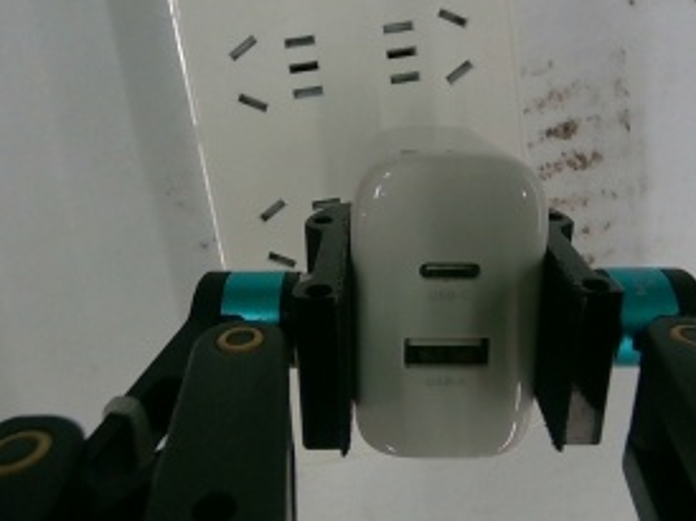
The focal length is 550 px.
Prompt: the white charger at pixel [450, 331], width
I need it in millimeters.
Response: roughly 29 mm

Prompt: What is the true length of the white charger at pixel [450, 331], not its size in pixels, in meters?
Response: Probably 0.052 m.

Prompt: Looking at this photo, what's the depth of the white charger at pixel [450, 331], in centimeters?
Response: Close to 9.0 cm.

